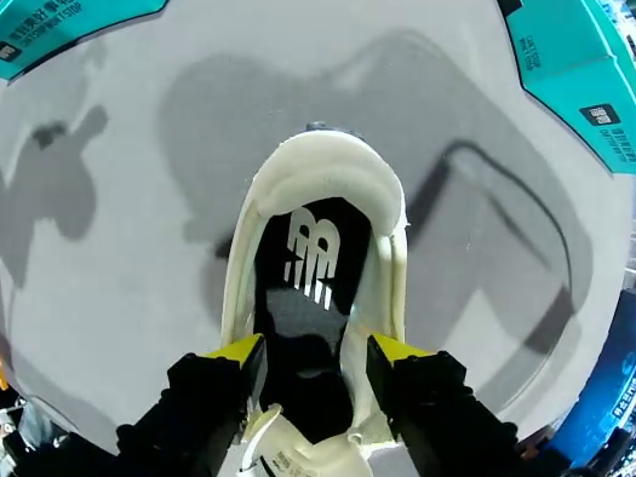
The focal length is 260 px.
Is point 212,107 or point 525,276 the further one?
point 525,276

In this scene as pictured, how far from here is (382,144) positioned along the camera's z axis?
184 mm

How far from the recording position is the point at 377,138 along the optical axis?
0.183 meters

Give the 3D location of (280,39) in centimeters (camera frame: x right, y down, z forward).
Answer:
(-3.1, -16.5, 16.4)

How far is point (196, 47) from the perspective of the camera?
157 millimetres

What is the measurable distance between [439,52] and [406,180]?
141 mm

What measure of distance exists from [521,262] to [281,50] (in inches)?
12.19

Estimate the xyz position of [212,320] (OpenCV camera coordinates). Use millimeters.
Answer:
(-85, 66, 188)

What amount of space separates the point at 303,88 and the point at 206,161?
9.1cm

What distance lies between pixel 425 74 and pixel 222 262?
23.3 cm

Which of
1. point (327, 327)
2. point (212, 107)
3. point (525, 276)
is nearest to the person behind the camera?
point (327, 327)

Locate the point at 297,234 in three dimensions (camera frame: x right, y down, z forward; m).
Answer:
(-0.011, -0.002, 0.137)

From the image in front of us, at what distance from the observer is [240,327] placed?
0.347 feet

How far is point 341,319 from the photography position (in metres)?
0.145

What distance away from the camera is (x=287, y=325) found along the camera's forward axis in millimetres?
138

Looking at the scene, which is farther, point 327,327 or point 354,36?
point 354,36

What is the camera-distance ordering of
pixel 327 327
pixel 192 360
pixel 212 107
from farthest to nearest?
1. pixel 212 107
2. pixel 327 327
3. pixel 192 360

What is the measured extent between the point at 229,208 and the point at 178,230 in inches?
1.77

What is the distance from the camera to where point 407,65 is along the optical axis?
6.97 inches

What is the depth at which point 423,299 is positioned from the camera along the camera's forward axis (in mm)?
205

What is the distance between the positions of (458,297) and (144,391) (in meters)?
0.332

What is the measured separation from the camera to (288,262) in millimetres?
141

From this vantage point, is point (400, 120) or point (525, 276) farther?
point (525, 276)
